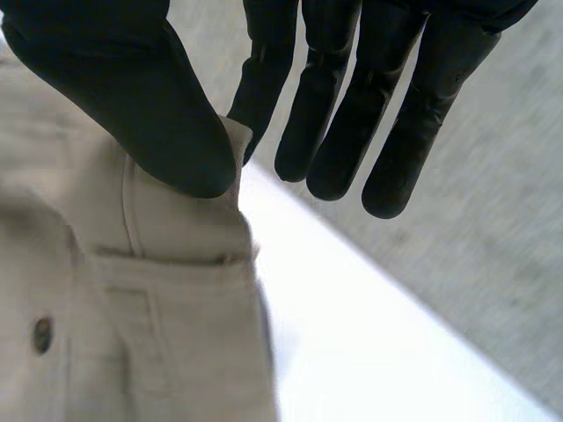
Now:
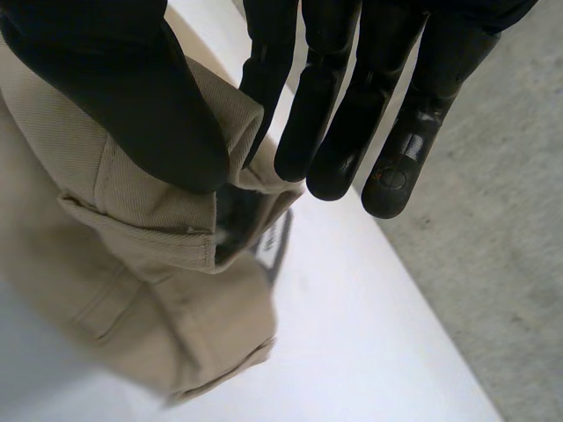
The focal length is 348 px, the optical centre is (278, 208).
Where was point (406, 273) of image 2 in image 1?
[401, 289]
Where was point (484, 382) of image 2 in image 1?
[510, 372]
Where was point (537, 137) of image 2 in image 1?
[468, 134]
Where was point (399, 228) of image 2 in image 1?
[380, 249]
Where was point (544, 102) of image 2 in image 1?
[461, 104]
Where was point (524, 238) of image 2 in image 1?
[492, 225]
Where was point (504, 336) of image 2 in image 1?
[510, 320]
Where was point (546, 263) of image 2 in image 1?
[519, 241]
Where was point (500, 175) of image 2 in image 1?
[450, 175]
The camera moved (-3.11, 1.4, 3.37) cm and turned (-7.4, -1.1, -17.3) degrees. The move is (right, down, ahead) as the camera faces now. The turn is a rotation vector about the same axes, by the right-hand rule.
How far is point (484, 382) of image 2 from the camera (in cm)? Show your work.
Same point in image 1: (510, 372)
Lens distortion: small
Without the rotation = (510, 372) rotated by (7.4, 1.1, 17.3) degrees = (455, 380)
Parallax in x = 455 − 484 = -29 px
Pixels from centre = 455 − 278 = 177 px
Depth = (focal length × move right − pixels from centre × move ahead) / parallax = (348 × (-3.11) − 177 × 3.37) / (-29) = (-1082.28 − 596.49) / (-29) = -1678.77 / (-29) = 57.9 cm
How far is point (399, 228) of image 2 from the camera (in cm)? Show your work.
Same point in image 1: (380, 249)
Lens distortion: small
Without the rotation = (380, 249) rotated by (7.4, 1.1, 17.3) degrees = (376, 234)
Parallax in x = 376 − 399 = -23 px
Pixels from centre = 376 − 278 = 98 px
Depth = (focal length × move right − pixels from centre × move ahead) / parallax = (348 × (-3.11) − 98 × 3.37) / (-23) = (-1082.28 − 330.26) / (-23) = -1412.54 / (-23) = 61.4 cm
